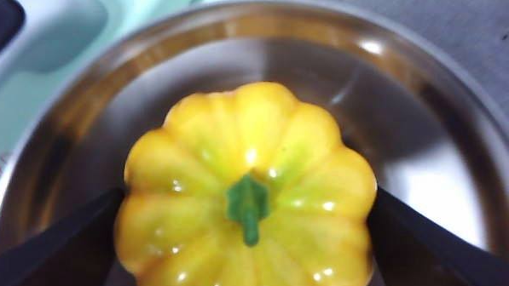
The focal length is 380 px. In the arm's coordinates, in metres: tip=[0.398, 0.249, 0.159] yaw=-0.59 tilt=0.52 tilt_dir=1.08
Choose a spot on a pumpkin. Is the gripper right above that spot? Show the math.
Pumpkin: at (249, 197)
Going straight down, the gripper lands at: (246, 198)
Gap right in the image ≈ 0.002 m
Gap up in the image ≈ 0.004 m
Image right, in the arm's axes = (cos(yaw), sin(yaw)) = (cos(-0.59), sin(-0.59)) = (0.831, -0.556)
Image up, in the arm's axes = (-sin(yaw), cos(yaw)) = (0.556, 0.831)
Move = gap right × image right + gap up × image up = 0.002 × (0.831, -0.556) + 0.004 × (0.556, 0.831) = (0.004, 0.002) m
Target = tip + move = (0.398, 0.249) + (0.004, 0.002) = (0.402, 0.251) m
Distance to move = √(0.004² + 0.002²) = 0.004 m
Lined up (within 0.02 m)? 0.004 < 0.02, so yes
